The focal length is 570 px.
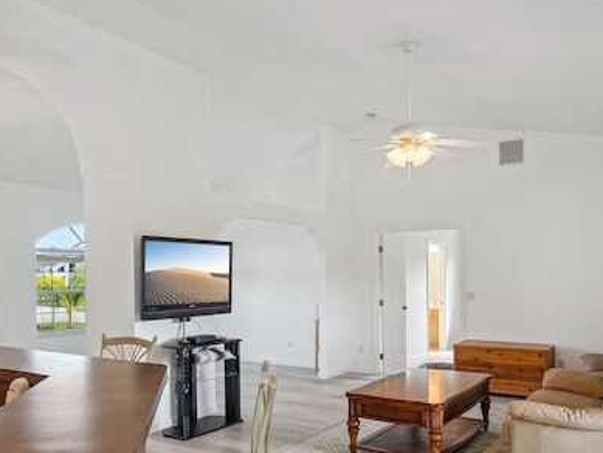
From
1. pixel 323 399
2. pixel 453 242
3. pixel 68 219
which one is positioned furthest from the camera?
pixel 453 242

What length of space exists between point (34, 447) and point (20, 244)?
725 cm

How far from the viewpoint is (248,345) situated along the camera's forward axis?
30.2 ft

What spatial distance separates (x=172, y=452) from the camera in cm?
451

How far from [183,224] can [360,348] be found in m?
3.65

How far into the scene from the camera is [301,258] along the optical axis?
8762 millimetres

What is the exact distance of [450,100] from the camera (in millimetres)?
5885

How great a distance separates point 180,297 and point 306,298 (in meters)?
3.64

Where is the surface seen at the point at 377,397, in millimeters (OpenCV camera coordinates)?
(569, 1281, 4193)

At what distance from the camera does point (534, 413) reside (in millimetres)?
3424

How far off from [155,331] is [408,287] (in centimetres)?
465

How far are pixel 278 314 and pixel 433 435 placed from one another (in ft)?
17.1

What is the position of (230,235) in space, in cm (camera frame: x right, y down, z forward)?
(-114, 15, 938)

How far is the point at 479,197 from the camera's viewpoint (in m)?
7.13

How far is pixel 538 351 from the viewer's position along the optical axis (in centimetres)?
611

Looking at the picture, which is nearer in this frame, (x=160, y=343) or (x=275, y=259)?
(x=160, y=343)

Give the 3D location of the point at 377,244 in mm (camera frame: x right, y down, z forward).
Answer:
(1077, 257, 8033)

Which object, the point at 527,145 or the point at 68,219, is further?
the point at 68,219

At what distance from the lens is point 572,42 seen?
3.58 meters

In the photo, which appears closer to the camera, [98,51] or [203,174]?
[98,51]

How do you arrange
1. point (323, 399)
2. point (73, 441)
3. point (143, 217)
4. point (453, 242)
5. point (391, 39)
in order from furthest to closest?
point (453, 242), point (323, 399), point (143, 217), point (391, 39), point (73, 441)

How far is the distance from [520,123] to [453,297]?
5.33 meters

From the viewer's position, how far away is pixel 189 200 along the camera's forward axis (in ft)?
18.2
